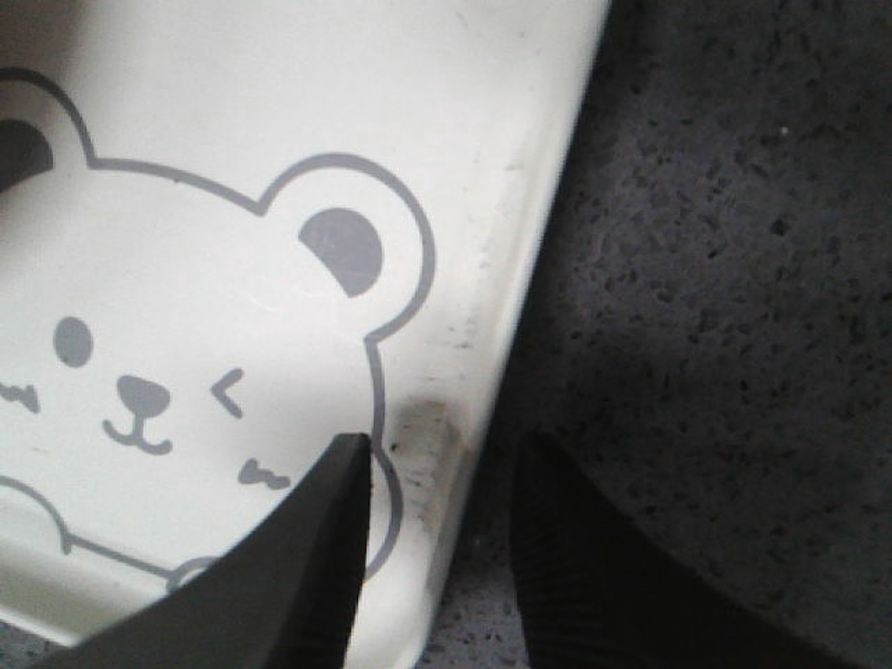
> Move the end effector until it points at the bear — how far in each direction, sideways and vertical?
Needs 49 millimeters left and 19 millimeters up to point at the bear.
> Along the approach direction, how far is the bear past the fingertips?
About 26 millimeters.
